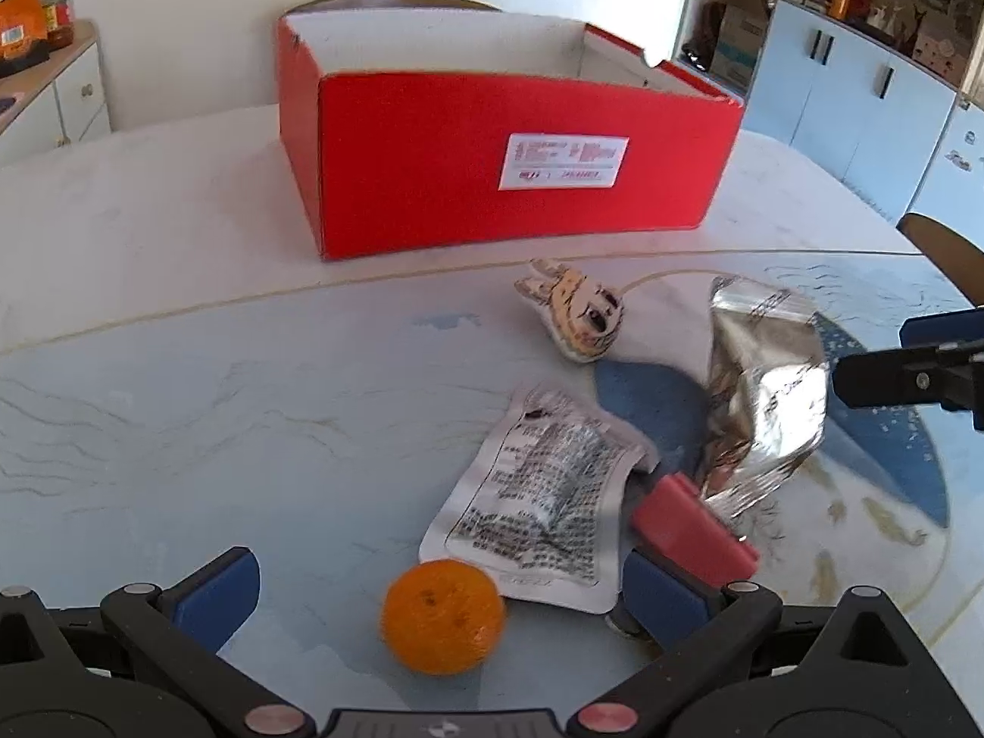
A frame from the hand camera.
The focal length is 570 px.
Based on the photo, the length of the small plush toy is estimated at 0.051 m.
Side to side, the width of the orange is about 0.035 m.
